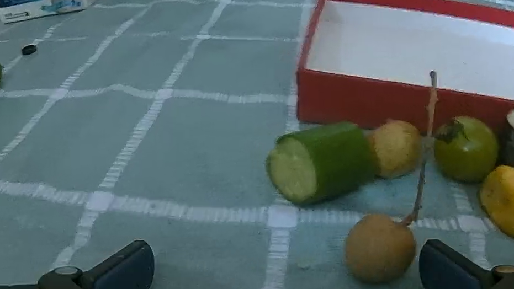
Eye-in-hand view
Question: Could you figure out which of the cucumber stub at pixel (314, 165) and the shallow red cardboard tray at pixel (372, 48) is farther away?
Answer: the shallow red cardboard tray

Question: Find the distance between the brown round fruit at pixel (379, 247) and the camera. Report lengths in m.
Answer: 0.146 metres

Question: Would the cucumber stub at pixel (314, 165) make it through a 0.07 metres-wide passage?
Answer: yes

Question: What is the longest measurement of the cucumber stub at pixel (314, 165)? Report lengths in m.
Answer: 0.049 metres

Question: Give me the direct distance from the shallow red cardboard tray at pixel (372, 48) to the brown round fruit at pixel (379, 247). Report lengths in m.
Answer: 0.226 metres

